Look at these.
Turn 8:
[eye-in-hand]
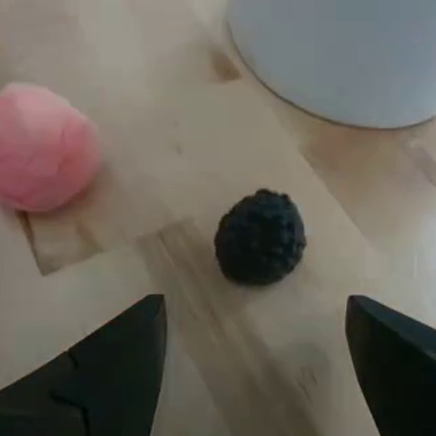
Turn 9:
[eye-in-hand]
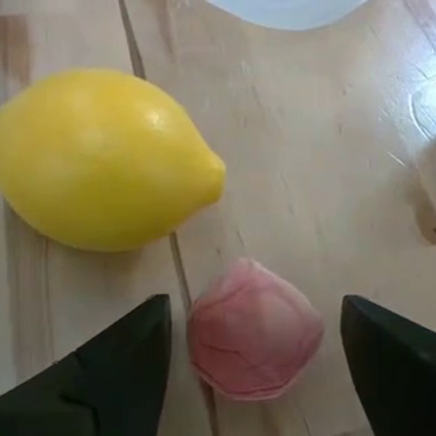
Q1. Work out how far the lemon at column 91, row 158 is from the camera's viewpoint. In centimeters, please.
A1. About 9.2 centimetres.

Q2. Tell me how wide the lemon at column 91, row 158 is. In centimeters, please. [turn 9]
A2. About 4.6 centimetres.

